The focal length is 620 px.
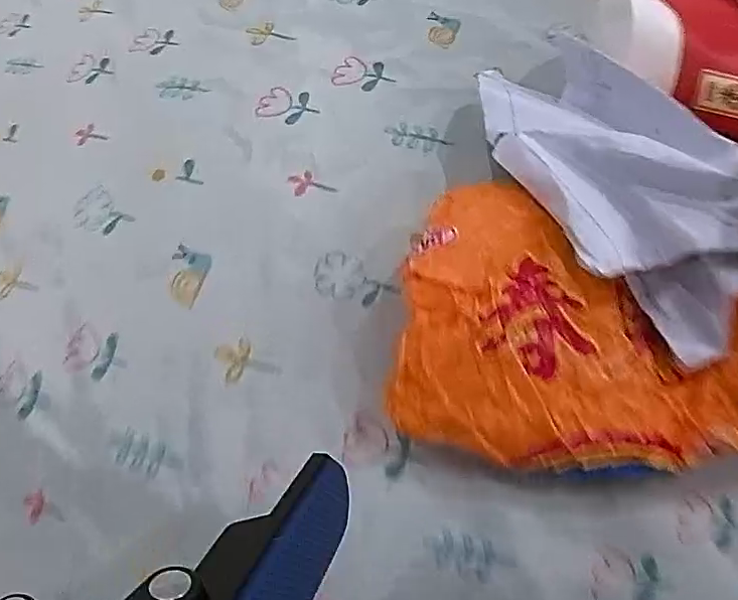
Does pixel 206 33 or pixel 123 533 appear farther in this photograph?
pixel 206 33

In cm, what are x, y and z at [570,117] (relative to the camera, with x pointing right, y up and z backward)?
(5.9, 5.6, -17.5)

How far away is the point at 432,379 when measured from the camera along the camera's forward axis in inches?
6.07

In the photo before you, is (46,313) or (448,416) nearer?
(448,416)

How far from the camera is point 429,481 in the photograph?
0.164 metres

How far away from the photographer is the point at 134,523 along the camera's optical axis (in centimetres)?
16.4

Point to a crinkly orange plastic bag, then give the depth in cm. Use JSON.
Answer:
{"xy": [590, 368], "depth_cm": 15.0}

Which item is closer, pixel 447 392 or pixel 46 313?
pixel 447 392

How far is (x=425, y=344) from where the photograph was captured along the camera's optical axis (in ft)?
0.513

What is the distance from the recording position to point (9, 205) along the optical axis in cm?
21.2

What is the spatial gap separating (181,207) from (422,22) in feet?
0.392

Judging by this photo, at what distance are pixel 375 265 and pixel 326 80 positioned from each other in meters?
0.080

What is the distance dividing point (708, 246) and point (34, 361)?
0.678ft

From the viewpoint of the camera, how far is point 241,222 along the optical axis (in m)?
0.200

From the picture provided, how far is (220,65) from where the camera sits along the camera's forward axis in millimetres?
230

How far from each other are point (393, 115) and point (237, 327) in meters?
0.092

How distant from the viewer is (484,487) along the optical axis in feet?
0.532

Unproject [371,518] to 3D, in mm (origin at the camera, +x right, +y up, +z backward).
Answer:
(-2, -59, -161)
